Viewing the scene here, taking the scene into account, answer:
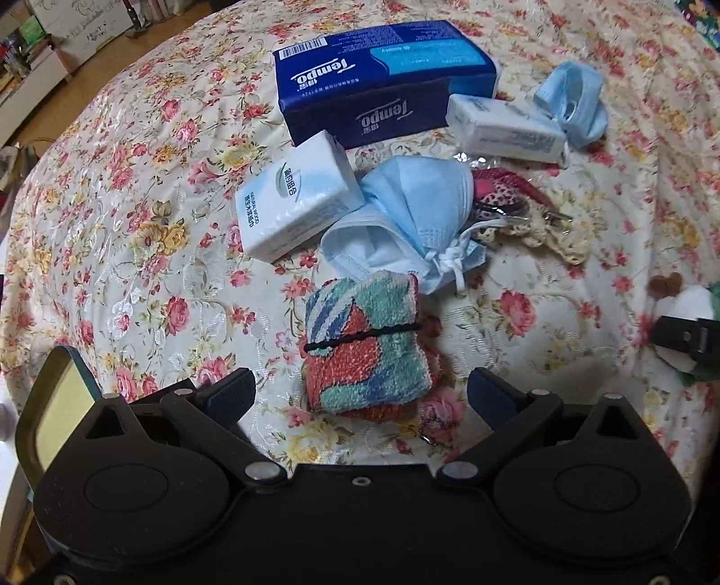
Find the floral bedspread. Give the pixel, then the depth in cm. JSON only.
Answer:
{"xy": [135, 234], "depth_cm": 21.6}

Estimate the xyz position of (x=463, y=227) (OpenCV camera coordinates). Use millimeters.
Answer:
(51, -34, 163)

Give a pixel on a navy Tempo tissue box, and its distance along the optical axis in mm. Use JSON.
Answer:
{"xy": [383, 81], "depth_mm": 184}

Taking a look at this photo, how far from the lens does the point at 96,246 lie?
227 mm

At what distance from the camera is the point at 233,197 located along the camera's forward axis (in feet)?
0.742

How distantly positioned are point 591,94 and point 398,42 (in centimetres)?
14.4

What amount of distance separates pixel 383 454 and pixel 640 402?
16.2 centimetres

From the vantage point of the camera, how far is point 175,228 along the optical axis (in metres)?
0.220

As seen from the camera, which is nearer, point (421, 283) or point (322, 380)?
point (322, 380)

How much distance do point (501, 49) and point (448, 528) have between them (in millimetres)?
401

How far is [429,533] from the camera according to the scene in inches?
1.78

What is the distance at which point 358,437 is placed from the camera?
166 mm

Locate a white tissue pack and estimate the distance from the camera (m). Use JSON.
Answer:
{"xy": [297, 202], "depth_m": 0.168}

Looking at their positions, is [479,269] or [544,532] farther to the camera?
[479,269]

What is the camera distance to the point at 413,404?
16.8cm

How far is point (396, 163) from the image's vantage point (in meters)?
0.166

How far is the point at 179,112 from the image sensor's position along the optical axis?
258mm

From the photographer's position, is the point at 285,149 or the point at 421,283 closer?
the point at 421,283

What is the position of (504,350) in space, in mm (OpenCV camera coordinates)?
(77, 31, 171)

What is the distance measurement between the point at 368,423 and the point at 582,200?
0.670 feet

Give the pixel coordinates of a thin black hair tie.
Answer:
(362, 335)
